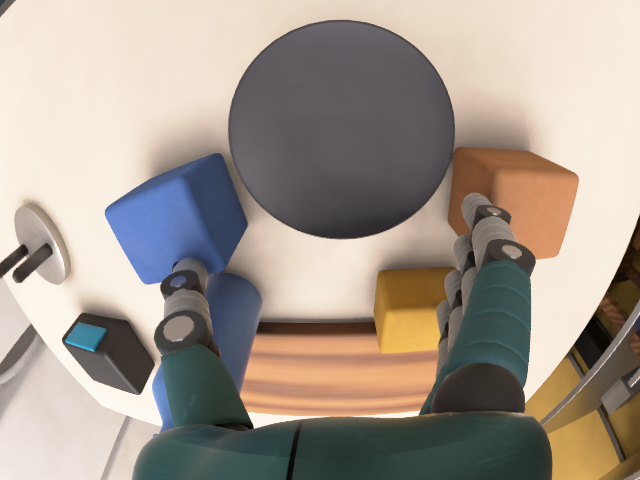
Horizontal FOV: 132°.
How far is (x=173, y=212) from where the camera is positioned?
131 millimetres

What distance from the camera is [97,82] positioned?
0.142 m

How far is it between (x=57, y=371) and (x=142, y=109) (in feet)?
5.108

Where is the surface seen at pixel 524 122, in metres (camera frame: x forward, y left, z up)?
(0.151, -0.149, 0.086)

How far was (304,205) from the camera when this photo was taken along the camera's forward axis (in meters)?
0.063

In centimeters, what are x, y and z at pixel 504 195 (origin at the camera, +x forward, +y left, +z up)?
(12.0, -9.5, 2.3)

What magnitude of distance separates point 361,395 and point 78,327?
35.8 centimetres

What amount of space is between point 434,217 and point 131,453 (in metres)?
2.297

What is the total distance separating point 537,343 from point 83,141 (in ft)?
1.817

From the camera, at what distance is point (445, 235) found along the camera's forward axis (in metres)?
0.201

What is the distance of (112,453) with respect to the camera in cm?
107.9

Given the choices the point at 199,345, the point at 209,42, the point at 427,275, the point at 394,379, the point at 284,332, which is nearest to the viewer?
the point at 199,345

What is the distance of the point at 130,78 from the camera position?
0.144 meters

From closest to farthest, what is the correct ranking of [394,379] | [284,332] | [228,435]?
[228,435]
[284,332]
[394,379]

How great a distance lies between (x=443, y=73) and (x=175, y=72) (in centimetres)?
17.6

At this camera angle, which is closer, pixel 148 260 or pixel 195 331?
pixel 195 331

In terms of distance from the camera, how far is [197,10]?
0.124 m

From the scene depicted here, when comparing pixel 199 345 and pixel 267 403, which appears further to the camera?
pixel 267 403

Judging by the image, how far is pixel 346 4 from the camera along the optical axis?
124mm

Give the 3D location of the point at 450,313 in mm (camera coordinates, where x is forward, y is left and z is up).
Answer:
(128, -67, -38)

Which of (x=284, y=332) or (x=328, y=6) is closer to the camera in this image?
(x=328, y=6)

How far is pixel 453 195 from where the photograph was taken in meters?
0.174

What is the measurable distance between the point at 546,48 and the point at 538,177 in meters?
0.118
